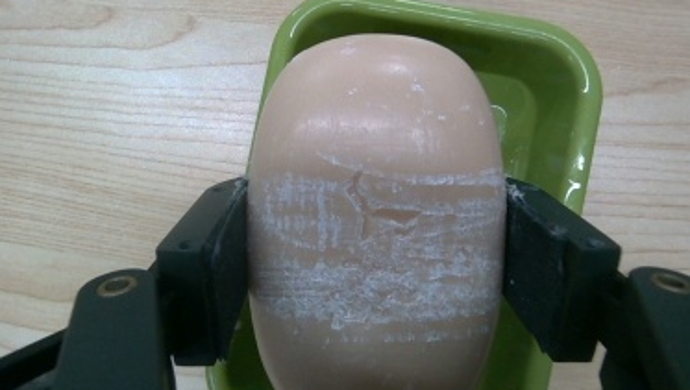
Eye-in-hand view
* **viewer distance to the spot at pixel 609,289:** 0.069 m
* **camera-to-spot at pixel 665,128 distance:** 0.137 m
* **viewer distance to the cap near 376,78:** not found
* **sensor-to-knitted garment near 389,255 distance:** knitted garment not visible
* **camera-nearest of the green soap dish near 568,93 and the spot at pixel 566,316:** the spot at pixel 566,316
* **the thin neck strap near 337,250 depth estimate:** not visible
